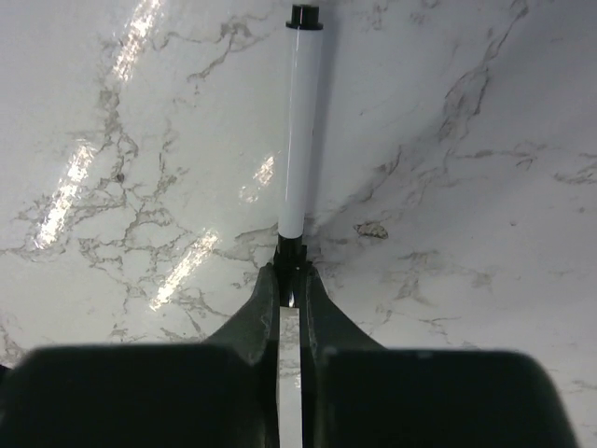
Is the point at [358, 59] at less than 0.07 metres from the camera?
nope
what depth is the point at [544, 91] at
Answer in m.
~0.102 metres
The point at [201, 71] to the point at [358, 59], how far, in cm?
~4.7 centimetres
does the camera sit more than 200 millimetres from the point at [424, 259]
nope
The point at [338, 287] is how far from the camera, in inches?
~6.1 inches
